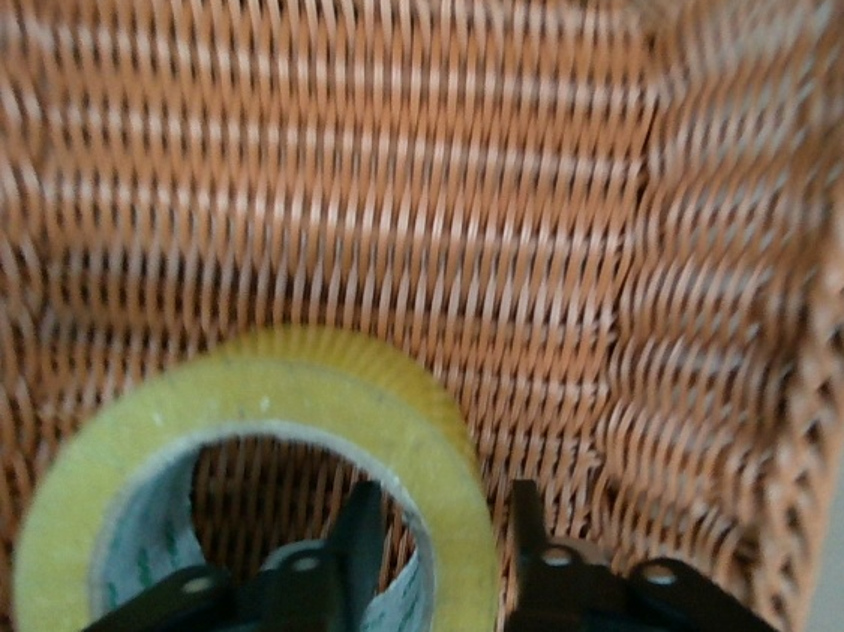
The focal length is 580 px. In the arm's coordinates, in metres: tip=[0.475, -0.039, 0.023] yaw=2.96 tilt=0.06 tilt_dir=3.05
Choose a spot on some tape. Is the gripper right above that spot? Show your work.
Tape: pixel (108, 527)
Where the gripper would land: (445, 512)
Offset right in the image ≈ -0.074 m
Offset up in the image ≈ 0.015 m, after correcting for the viewing angle (in raw pixels, the point is below the landing spot)
Image right, in the arm's axes = (cos(yaw), sin(yaw)) = (cos(2.96), sin(2.96)) = (-0.984, 0.181)
Image up, in the arm's axes = (-sin(yaw), cos(yaw)) = (-0.181, -0.984)
Move = offset right * image right + offset up * image up = -0.074 * (-0.984, 0.181) + 0.015 * (-0.181, -0.984) = (0.070, -0.028) m
Goal = tip + move = (0.475, -0.039) + (0.070, -0.028) = (0.545, -0.067) m
Length of the move = sqrt(0.070^2 + (-0.028)^2) = 0.075 m
Lined up (within 0.02 m)? 0.075 >= 0.02, so no
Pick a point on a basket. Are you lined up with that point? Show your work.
Basket: pixel (594, 172)
Where the gripper would land: (445, 512)
Offset right in the image ≈ 0.046 m
Offset up in the image ≈ 0.097 m
Image right, in the arm's axes = (cos(yaw), sin(yaw)) = (cos(2.96), sin(2.96)) = (-0.984, 0.181)
Image up, in the arm's axes = (-sin(yaw), cos(yaw)) = (-0.181, -0.984)
Move = offset right * image right + offset up * image up = 0.046 * (-0.984, 0.181) + 0.097 * (-0.181, -0.984) = (-0.063, -0.087) m
Goal = tip + move = (0.475, -0.039) + (-0.063, -0.087) = (0.412, -0.126) m
Length of the move = sqrt((-0.063)^2 + (-0.087)^2) = 0.107 m
Lined up (within 0.02 m)? 0.107 >= 0.02, so no
